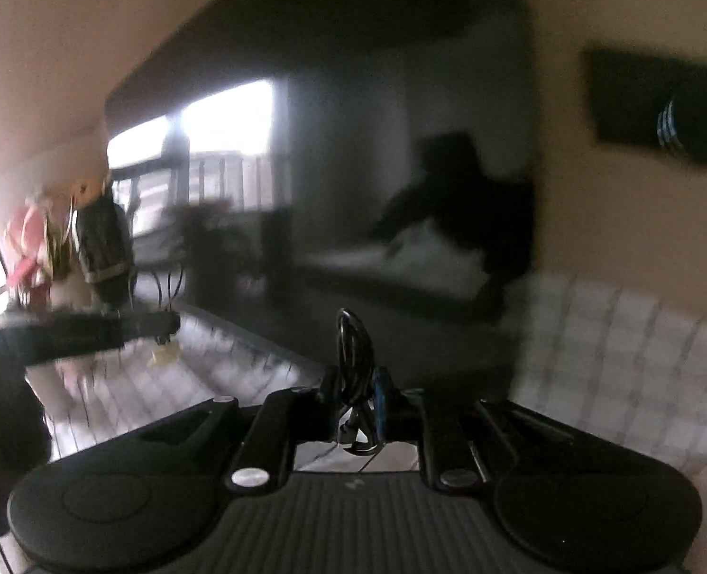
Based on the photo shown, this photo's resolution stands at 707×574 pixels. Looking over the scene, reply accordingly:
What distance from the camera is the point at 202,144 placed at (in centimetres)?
37.1

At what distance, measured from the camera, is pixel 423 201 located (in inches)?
8.87

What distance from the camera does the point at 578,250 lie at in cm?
28.1

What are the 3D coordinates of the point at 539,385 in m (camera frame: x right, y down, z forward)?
(0.179, 0.093, 0.294)

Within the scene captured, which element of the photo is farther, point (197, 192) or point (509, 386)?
point (197, 192)

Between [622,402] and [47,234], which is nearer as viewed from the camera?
[622,402]

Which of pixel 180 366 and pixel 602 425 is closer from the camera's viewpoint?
pixel 602 425

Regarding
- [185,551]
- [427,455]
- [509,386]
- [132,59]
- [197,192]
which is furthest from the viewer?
[132,59]

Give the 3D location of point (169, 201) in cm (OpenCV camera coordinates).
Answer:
(-27.4, -12.9, 46.4)

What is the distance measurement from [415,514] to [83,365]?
69.8 cm

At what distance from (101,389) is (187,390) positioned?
20.9 cm

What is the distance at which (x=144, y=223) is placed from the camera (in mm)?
554

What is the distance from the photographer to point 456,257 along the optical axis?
8.71 inches

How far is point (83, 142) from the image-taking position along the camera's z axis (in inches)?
38.32

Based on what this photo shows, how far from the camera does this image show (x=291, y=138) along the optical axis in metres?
0.283

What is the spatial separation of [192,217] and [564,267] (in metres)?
0.446

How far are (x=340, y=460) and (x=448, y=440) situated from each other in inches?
11.40

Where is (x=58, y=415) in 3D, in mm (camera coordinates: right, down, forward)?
(-519, 226, 423)

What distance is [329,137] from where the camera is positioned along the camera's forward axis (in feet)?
0.845

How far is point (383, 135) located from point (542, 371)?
25.4cm

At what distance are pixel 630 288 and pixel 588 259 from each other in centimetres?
5.3

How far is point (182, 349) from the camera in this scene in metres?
0.506

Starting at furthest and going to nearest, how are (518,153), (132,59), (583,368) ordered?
1. (132,59)
2. (583,368)
3. (518,153)
